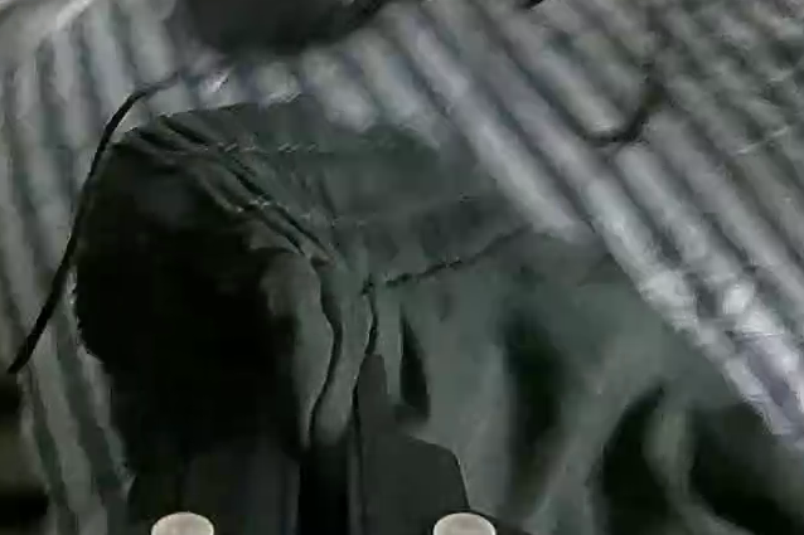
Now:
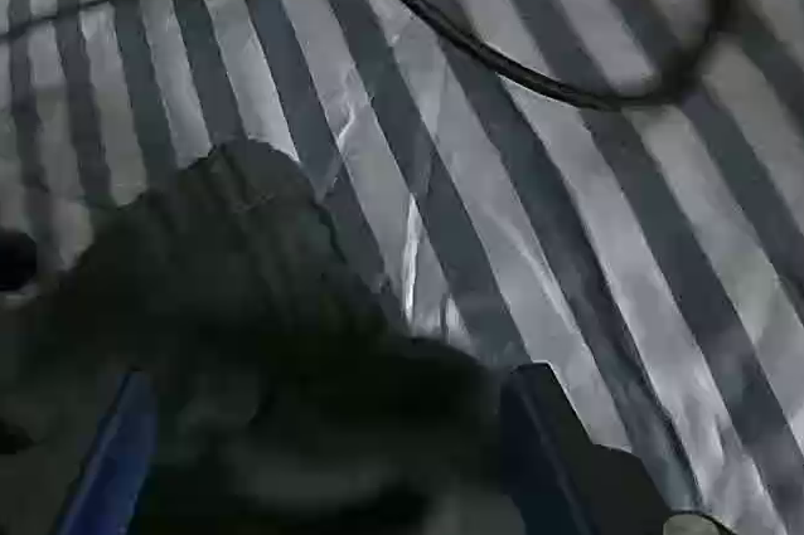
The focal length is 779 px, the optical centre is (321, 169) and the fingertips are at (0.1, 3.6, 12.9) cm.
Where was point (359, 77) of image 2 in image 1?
[440, 126]
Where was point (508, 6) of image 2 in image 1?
[527, 86]
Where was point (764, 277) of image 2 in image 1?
[689, 233]
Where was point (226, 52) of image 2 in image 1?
[332, 111]
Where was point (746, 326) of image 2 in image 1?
[684, 259]
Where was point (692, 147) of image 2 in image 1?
[643, 166]
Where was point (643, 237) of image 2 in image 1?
[620, 214]
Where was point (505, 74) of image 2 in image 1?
[526, 128]
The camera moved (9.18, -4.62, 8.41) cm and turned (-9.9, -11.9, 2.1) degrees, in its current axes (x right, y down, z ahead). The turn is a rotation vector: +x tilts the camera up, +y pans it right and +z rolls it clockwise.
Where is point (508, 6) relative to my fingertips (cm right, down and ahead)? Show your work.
In image 1: (527, 86)
Lens distortion: small
Without the rotation = (527, 86) rotated by (9.9, 11.9, -2.1) degrees = (719, -80)
Parallax in x = 719 - 508 = 211 px
Pixels from centre = 719 - 321 = 398 px
Depth = (focal length * move right - pixels from centre * move ahead) / parallax = (779 * 9.18 - 398 * 8.41) / 211 = (7151.22 - 3347.18) / 211 = 3804.04 / 211 = 18.0 cm
Right of the camera ~ 4.5 cm
Down from the camera ~ -3.9 cm
Offset = (right, down, depth) - fingertips = (4.5, -3.9, 18.0) - (0.1, 3.6, 12.9) = (4.4, -7.5, 5.1) cm
Would the fingertips close on that exact spot? no
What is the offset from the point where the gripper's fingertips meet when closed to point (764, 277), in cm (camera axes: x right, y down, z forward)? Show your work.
In image 1: (689, 233)
Lens distortion: noticeable, but triangulation still works here
Without the rotation = (689, 233) rotated by (9.9, 11.9, -2.1) degrees = (913, 78)
Parallax in y = 78 - 277 = -199 px
Pixels from centre = 78 - 169 = -91 px
Depth = (focal length * move down - pixels from centre * move ahead) / parallax = (779 * (-4.62) - (-91) * 8.41) / (-199) = (-3598.98 - (-765.31)) / (-199) = -2833.67 / (-199) = 14.2 cm
Right of the camera ~ 9.2 cm
Down from the camera ~ 2.3 cm
Offset = (right, down, depth) - fingertips = (9.2, 2.3, 14.2) - (0.1, 3.6, 12.9) = (9.1, -1.3, 1.3) cm
Would the fingertips close on that exact spot? no
